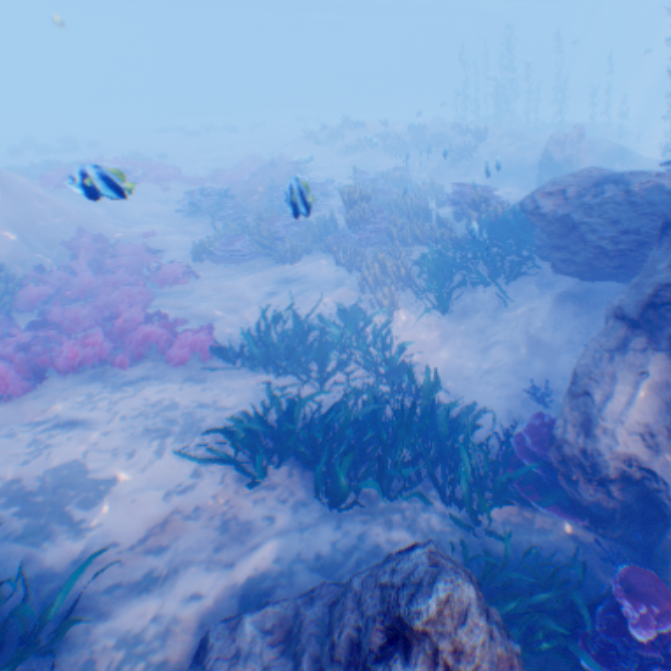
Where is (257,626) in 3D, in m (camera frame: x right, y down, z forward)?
(-0.66, 2.61, 5.81)

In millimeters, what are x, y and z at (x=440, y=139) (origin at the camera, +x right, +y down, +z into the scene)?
(5802, -10838, 29212)

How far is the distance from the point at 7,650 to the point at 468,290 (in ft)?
32.5

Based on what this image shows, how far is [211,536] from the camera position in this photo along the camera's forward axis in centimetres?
744

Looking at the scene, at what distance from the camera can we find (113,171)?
5642 millimetres

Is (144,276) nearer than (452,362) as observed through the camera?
No

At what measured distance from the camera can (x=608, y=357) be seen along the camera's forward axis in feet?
23.7

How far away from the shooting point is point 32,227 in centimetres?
1736

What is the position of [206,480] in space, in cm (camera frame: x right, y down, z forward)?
(-167, 187, 831)

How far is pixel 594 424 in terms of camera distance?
706cm

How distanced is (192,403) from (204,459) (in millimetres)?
1803

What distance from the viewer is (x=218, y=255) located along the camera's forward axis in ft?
58.2

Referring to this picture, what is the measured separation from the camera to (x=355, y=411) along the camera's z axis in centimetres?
914

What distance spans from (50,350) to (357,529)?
26.3 feet

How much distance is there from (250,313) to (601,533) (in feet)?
30.5

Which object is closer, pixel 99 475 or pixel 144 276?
pixel 99 475

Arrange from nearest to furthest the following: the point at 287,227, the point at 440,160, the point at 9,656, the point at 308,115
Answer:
the point at 9,656 → the point at 287,227 → the point at 440,160 → the point at 308,115

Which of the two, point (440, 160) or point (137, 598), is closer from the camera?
point (137, 598)

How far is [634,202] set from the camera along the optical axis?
891 cm

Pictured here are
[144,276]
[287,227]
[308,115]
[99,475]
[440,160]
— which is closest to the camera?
[99,475]

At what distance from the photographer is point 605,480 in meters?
7.16

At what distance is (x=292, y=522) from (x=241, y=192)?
1658 centimetres

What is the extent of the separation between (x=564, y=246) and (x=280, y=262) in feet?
29.9
